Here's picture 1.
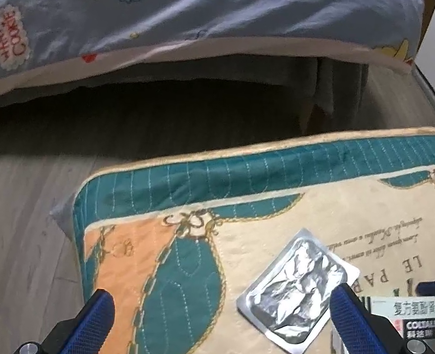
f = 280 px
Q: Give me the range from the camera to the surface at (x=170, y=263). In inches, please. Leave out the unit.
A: 8.8
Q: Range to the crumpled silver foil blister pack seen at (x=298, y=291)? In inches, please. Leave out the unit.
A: 7.9
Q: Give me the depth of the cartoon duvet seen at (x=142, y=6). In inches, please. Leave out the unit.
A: 15.6
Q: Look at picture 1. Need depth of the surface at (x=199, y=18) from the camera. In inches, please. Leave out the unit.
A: 15.3
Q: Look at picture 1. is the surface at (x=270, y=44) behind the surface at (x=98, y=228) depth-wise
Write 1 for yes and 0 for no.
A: 1
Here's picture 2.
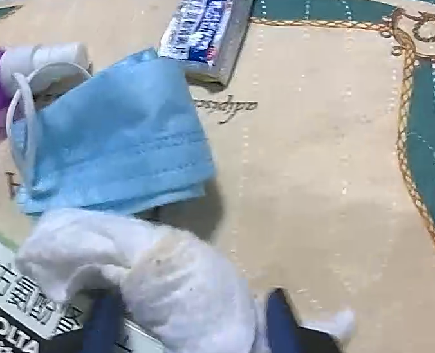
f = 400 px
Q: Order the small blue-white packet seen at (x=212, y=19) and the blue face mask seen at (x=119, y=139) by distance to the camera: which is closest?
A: blue face mask
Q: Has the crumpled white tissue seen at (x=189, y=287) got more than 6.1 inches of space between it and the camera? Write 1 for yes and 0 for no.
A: 0
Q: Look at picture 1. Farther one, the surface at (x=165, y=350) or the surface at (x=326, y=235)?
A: surface at (x=326, y=235)
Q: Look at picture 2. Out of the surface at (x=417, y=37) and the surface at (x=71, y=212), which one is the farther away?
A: surface at (x=417, y=37)
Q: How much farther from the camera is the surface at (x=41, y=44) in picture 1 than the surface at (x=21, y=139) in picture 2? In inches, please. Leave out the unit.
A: 12.0
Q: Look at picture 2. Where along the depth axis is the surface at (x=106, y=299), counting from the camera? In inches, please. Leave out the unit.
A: 4.2
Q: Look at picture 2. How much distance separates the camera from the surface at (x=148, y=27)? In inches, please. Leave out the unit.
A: 6.7
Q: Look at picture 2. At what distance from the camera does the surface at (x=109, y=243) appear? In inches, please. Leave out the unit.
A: 4.3
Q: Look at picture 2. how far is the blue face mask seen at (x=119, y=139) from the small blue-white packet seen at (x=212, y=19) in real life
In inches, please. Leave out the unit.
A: 2.8
